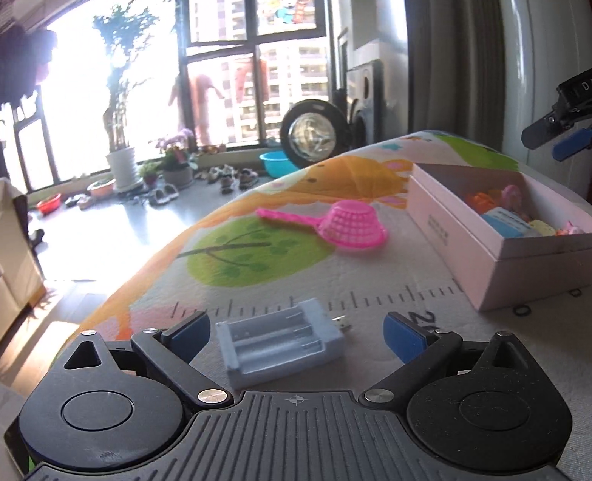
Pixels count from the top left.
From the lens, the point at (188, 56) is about 82 inches away.
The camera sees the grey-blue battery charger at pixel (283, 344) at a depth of 7 inches.
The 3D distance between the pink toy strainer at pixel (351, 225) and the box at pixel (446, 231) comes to 4 inches.
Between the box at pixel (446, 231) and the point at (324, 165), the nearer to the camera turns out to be the box at pixel (446, 231).
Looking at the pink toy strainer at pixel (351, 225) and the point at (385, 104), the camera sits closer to the pink toy strainer at pixel (351, 225).
